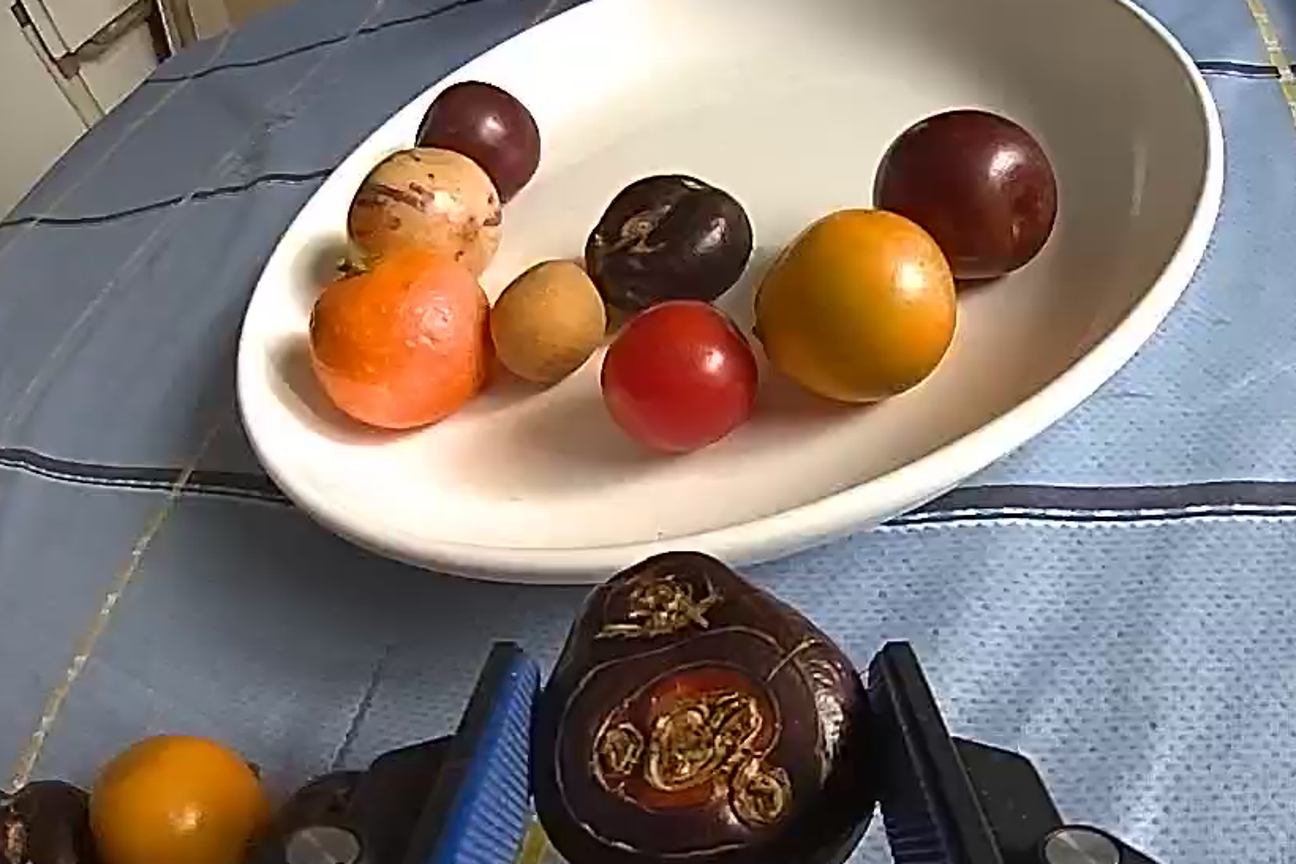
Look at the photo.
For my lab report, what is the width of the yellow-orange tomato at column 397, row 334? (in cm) 4.4 cm
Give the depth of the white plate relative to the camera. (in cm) 31.0 cm
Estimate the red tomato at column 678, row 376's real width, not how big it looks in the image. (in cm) 2.9 cm
